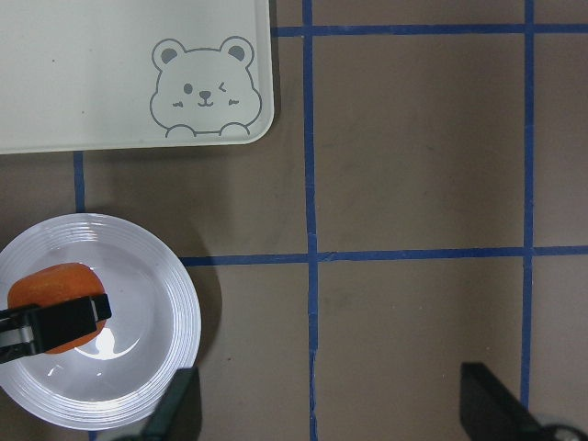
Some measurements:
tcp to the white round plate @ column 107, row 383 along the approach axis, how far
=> 28.0 centimetres
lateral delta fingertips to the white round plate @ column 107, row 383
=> left 21.4 centimetres
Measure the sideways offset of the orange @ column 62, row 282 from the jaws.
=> left 19.1 centimetres
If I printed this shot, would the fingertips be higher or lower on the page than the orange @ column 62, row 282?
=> lower
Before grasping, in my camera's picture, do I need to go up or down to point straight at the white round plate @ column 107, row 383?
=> down
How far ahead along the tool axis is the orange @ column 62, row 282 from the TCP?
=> 16.5 centimetres
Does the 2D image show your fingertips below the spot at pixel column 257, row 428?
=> no
